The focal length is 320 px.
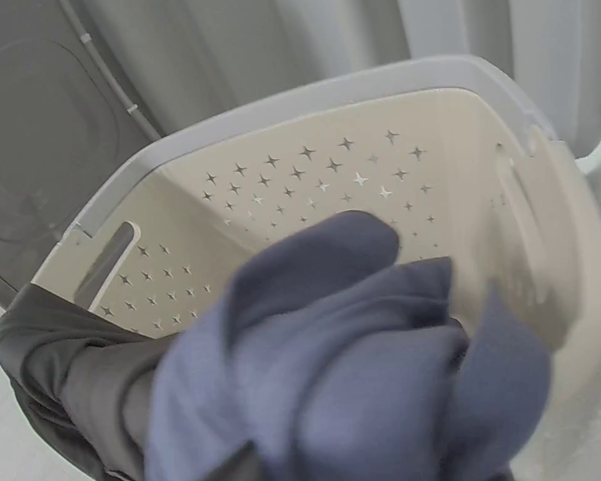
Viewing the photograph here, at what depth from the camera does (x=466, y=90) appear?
201mm

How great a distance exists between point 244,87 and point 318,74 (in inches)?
5.79

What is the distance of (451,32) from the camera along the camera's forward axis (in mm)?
440

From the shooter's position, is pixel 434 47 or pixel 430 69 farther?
pixel 434 47

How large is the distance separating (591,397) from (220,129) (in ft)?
1.724

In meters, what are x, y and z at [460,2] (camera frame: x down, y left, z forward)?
(-0.369, -0.227, 0.390)

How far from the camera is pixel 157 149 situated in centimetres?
35.0

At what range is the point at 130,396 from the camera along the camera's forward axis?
14.3 cm

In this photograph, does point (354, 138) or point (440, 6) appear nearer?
point (354, 138)

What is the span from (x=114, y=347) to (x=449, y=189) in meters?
0.296

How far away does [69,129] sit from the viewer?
45.6cm

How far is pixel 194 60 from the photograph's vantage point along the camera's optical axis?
2.063 ft

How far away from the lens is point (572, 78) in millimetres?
407

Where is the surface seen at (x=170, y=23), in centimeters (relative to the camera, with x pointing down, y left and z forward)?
(-44.3, 27.8, 58.8)

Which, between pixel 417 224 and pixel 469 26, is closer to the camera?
pixel 417 224

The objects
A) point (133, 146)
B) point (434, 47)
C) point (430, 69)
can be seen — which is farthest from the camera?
point (133, 146)

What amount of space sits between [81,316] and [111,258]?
7.8cm

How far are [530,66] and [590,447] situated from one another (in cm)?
61.0

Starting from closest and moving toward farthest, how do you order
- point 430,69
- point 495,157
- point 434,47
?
1. point 495,157
2. point 430,69
3. point 434,47

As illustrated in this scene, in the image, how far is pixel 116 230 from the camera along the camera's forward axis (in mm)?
334

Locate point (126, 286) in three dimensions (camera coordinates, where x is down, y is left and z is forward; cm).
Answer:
(4.8, 19.0, 33.4)

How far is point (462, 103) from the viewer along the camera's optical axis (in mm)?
210

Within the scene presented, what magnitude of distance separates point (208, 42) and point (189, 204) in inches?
14.16
